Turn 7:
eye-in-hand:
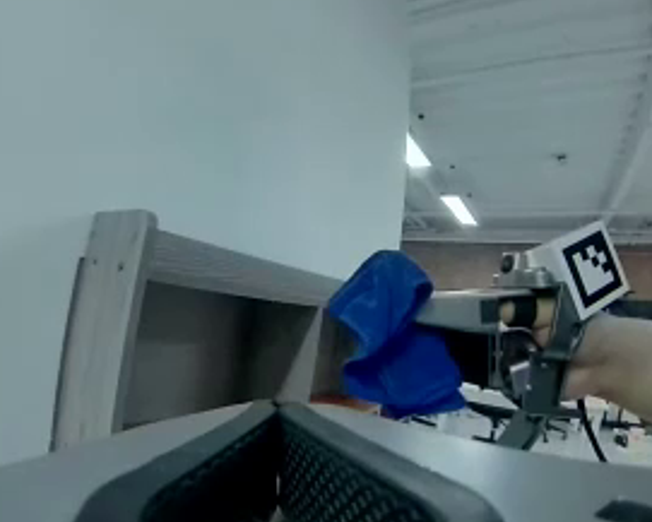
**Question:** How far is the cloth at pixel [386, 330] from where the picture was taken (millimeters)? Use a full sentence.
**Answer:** Relative to the camera, the cloth at pixel [386, 330] sits at a depth of 259 mm.

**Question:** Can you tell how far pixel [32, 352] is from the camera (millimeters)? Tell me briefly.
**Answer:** The distance from the camera to pixel [32, 352] is 317 mm.

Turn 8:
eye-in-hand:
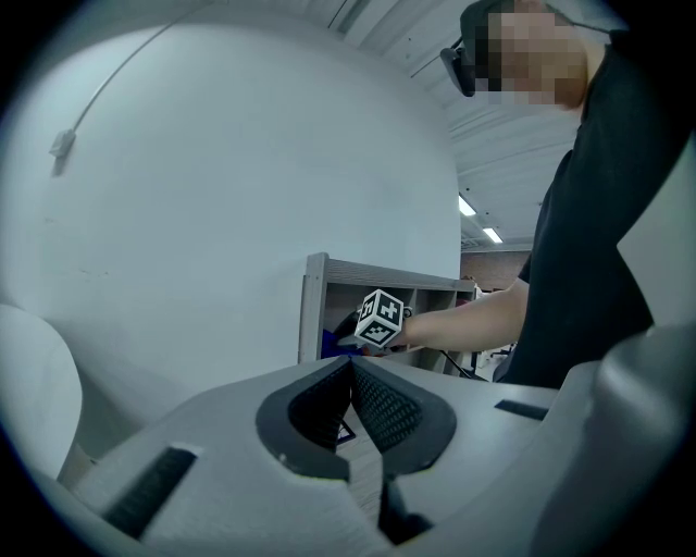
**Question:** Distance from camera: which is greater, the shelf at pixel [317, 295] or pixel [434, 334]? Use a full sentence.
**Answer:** Of the two, the shelf at pixel [317, 295] and pixel [434, 334], the farther is the shelf at pixel [317, 295].

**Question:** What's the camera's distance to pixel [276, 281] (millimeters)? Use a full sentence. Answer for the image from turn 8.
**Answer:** The distance between the camera and pixel [276, 281] comes out to 415 mm.

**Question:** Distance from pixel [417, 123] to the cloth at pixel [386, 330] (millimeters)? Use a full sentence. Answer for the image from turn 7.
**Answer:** The vector from the cloth at pixel [386, 330] to pixel [417, 123] has a length of 3208 mm.

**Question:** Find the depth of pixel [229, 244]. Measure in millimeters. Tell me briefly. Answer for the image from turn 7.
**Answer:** The distance from the camera to pixel [229, 244] is 568 mm.

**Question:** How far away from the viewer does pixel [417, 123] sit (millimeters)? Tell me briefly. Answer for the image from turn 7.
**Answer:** The distance between the lens and pixel [417, 123] is 3101 mm.

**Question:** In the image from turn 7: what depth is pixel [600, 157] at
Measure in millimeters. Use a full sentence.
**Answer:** Seen from the camera, pixel [600, 157] lies at a depth of 3109 mm.

